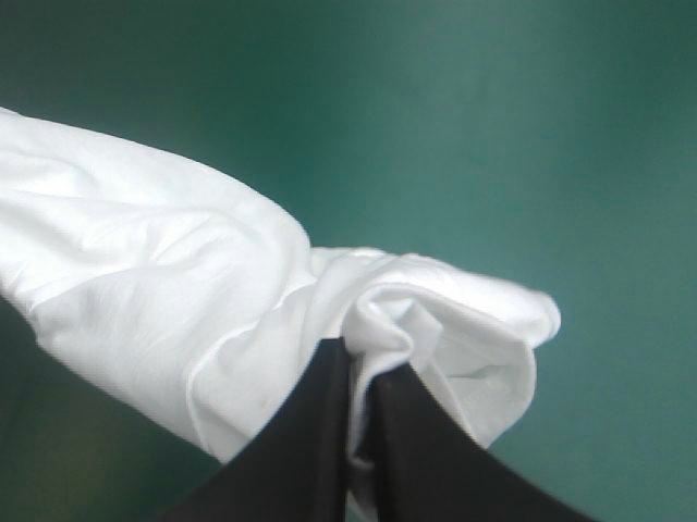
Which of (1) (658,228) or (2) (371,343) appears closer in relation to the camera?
(2) (371,343)

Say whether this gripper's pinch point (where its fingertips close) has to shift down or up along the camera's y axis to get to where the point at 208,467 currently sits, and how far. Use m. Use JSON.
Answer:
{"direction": "down", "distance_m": 0.143}

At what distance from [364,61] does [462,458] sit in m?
0.486

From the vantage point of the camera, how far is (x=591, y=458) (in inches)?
15.25

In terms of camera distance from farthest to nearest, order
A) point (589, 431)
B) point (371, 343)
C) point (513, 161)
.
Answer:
1. point (513, 161)
2. point (589, 431)
3. point (371, 343)

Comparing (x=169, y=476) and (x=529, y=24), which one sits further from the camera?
(x=529, y=24)

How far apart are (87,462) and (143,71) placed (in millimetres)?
362

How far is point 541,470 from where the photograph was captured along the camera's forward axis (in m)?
0.388

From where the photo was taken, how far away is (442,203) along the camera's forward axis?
1.520ft

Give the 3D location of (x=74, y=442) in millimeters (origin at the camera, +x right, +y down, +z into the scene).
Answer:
(-215, 163, 429)

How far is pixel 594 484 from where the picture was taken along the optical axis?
1.252 feet

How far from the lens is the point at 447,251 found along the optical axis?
0.450 metres

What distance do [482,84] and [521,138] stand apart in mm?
64

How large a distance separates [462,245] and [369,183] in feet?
0.321

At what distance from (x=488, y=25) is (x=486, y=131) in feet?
0.359

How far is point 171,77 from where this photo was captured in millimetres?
536

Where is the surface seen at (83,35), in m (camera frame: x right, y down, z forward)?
(-0.275, -0.209, 0.565)

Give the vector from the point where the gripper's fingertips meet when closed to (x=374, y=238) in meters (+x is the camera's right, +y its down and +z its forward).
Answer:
(0.021, -0.030, 0.338)

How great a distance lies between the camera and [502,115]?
0.483 m

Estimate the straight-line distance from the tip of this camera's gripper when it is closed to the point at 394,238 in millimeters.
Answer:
339

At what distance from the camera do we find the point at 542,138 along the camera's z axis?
0.472 metres

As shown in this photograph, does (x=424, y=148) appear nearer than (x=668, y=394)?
No

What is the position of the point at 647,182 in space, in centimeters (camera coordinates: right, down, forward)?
(24.8, -4.4, 44.9)

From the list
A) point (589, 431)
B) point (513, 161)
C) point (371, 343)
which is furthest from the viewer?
point (513, 161)

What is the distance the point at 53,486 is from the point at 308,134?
1.165 feet

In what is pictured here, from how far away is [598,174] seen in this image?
456 millimetres

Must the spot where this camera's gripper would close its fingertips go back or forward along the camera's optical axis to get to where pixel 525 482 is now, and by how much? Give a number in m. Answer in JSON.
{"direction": "back", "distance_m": 0.055}
